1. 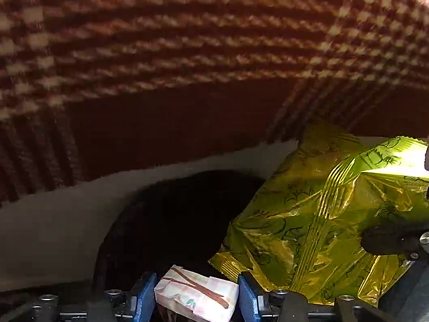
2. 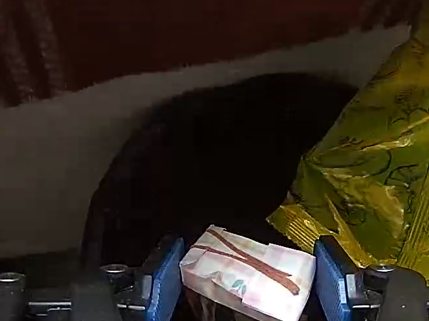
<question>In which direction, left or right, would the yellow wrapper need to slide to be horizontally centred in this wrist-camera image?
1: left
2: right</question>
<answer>1: left</answer>
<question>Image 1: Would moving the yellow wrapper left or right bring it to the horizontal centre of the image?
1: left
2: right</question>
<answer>1: left</answer>
